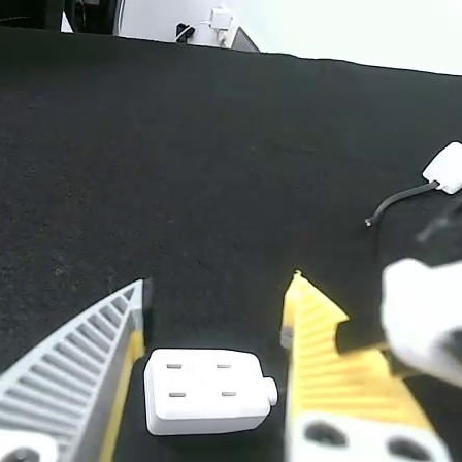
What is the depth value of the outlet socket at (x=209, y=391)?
18.8 cm
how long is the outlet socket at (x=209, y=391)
5.6 cm
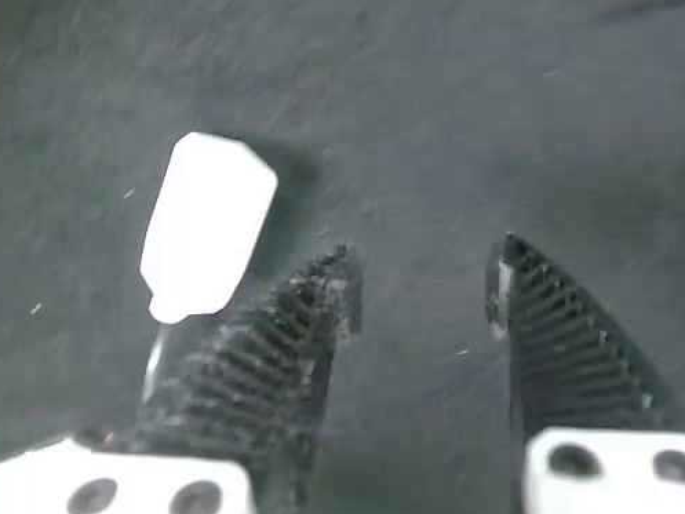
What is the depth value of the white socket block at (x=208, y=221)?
20.3 cm
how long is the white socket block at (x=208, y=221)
6.7 cm
